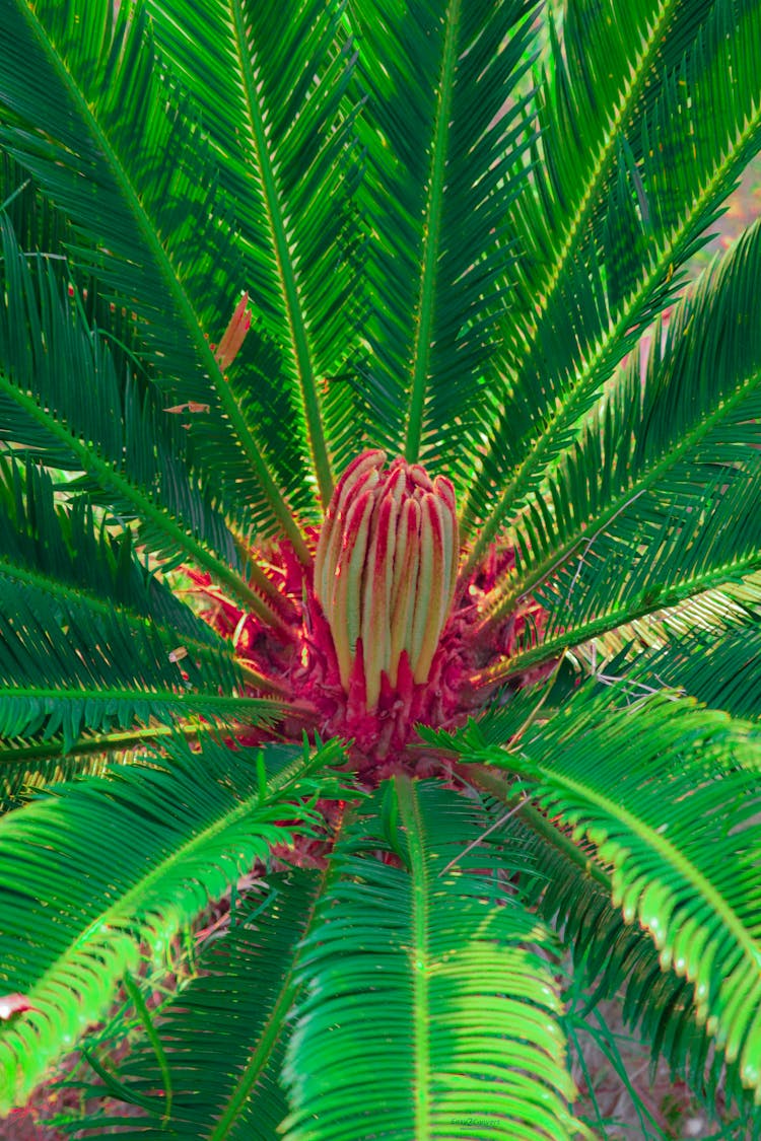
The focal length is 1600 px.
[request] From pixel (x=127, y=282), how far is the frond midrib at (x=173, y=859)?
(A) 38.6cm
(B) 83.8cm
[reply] (B)
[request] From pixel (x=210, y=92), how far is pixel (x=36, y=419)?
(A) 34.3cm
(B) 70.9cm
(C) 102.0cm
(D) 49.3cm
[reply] (D)
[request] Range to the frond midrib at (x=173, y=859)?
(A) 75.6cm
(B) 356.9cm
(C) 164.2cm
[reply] (C)
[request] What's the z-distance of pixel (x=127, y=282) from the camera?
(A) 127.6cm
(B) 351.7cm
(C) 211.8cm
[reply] (C)
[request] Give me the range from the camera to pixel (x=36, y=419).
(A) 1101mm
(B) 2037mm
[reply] (B)
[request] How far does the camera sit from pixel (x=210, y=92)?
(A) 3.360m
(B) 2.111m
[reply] (B)
